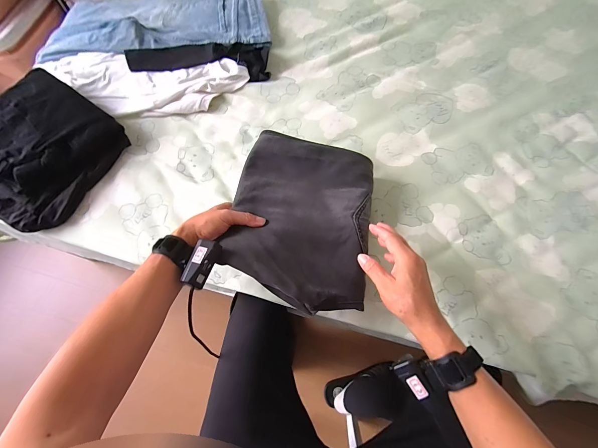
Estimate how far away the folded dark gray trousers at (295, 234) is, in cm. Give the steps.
Edge pixels: (297, 138), (297, 310)
True size ≈ 30.3 cm
Apparent size = 310 - 138 = 172 px
Focal length ≈ 290 px
Distance = focal length * true size / apparent size = 290 * 30.3 / 172 = 51.1 cm
